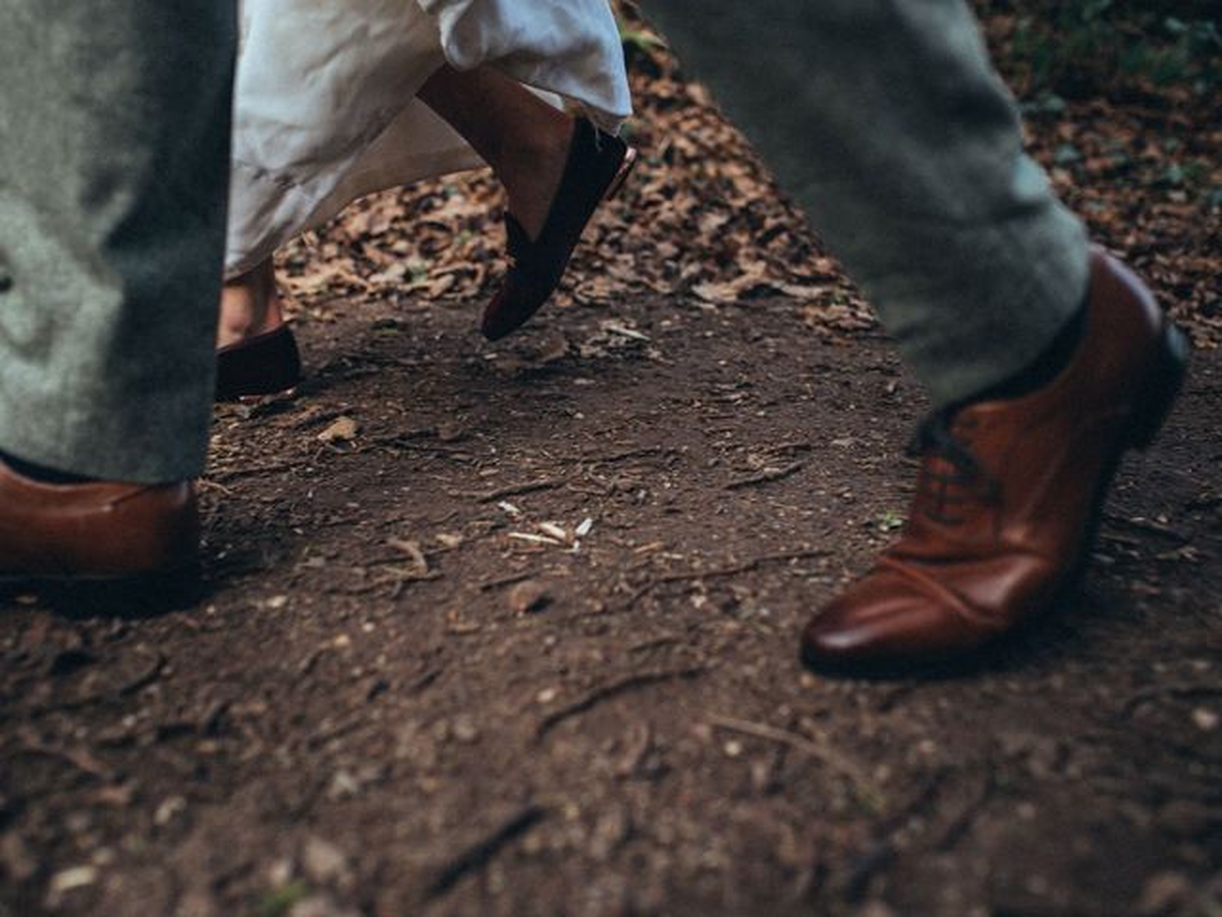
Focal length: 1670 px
In real life, the small twig at (724, 570) is about 14.1 cm long.
Edge to edge, the small twig at (724, 570) spans 0.5 cm.
Of the black flat shoe at (560, 228) and the shoe sole at (1072, 583), the one farther from the camera is the black flat shoe.
The estimated width of the brown leather dress shoe at (1009, 495) is 12.3 cm.
